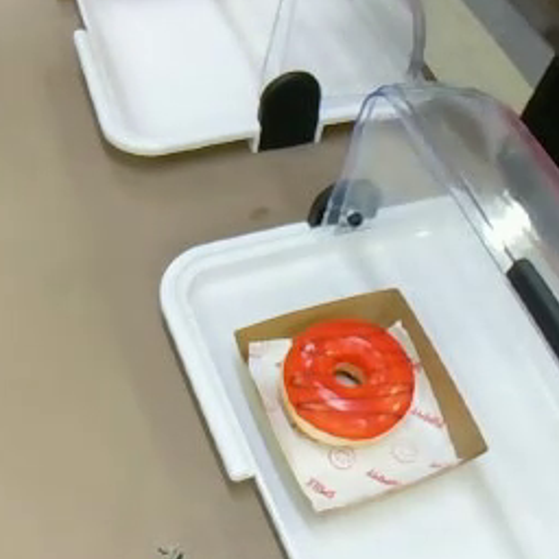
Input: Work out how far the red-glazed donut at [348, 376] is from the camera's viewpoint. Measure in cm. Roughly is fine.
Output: 53
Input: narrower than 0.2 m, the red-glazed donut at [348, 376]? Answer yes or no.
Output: yes
